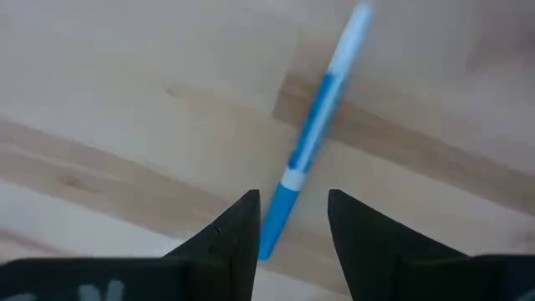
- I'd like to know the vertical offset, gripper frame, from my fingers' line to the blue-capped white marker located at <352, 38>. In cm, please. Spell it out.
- Six centimetres up
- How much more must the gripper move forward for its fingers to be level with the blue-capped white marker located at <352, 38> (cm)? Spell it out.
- Five centimetres
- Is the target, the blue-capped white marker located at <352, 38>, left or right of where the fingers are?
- Right
